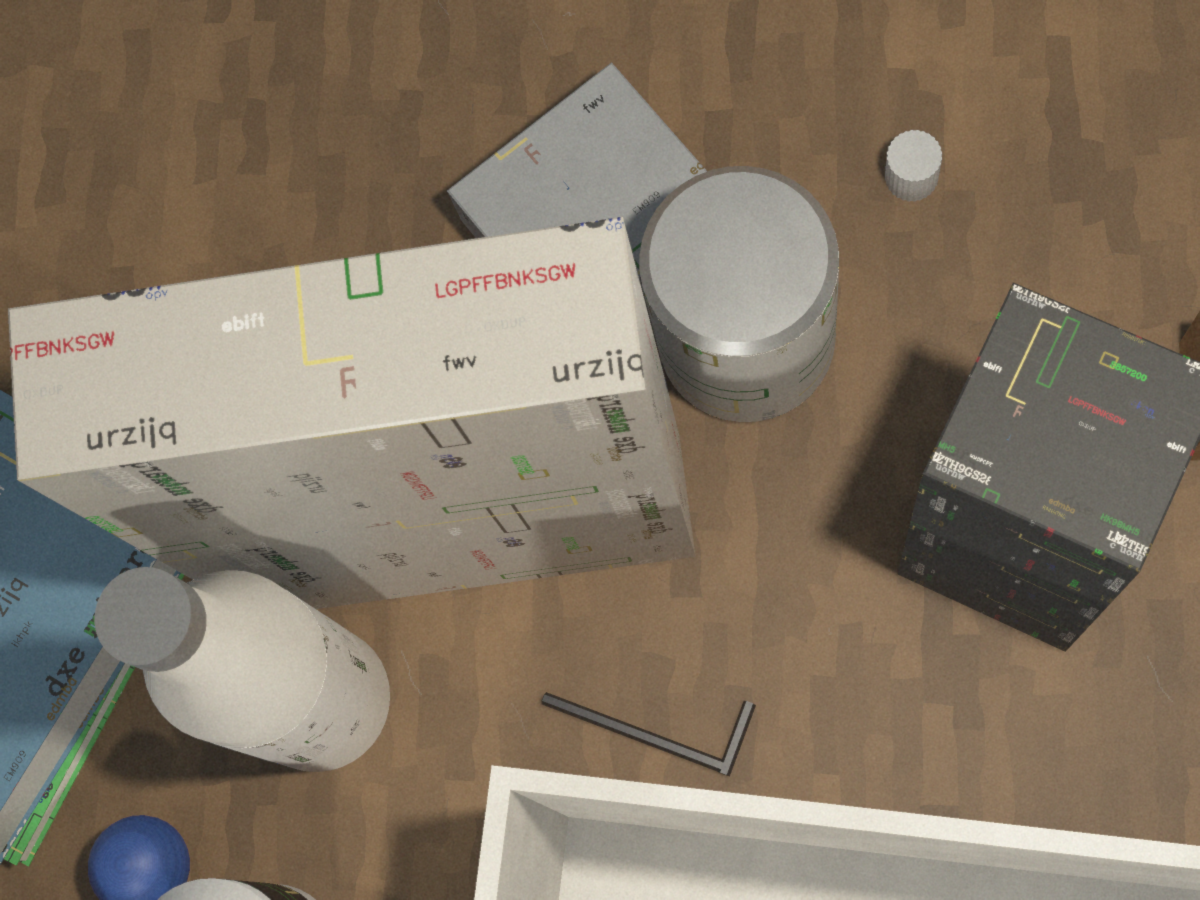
proximity winner the bottle at (247, 665) vs the cap at (913, 165) = bottle
the box at (1053, 469) distance to camera (millimetres) = 644
front-most of the spot at (1015, 855), the spot at (657, 852) = spot at (1015, 855)
straight-line distance the bottle at (247, 665) to the box at (1053, 469) (millimetres) = 269
